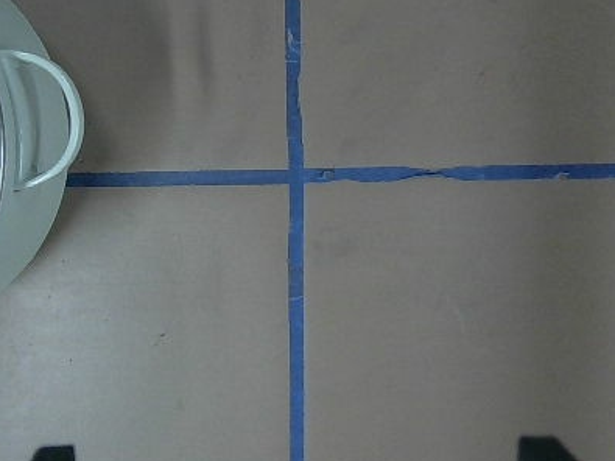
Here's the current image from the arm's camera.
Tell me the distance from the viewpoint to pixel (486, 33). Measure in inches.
Around 18.8 inches.

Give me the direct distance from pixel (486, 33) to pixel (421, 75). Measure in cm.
Around 4.9 centimetres.

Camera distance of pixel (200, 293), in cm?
Around 49.4 centimetres.

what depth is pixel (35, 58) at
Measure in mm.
Around 353 millimetres.

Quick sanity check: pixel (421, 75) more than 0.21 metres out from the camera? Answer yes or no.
Yes.

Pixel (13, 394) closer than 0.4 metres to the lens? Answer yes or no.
No.

